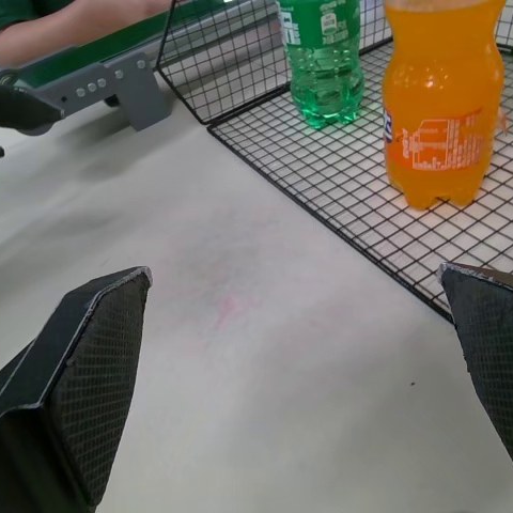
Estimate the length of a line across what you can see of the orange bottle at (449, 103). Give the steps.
True size ≈ 5.7 cm
Endpoints: (384, 103), (498, 104)
Size in the image = √((498 − 384)² + (104 − 103)²) = 114 px
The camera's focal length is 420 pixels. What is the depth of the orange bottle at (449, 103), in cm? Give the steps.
Distance from the camera = focal length × true size / size in the image = 420 × 5.7 / 114 = 21.0 cm
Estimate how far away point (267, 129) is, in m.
0.379
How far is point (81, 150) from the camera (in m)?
0.424
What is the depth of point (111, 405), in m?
0.075
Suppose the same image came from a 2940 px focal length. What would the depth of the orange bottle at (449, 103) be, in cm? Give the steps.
Distance from the camera = focal length × true size / size in the image = 2940 × 5.7 / 114 = 147.0 cm
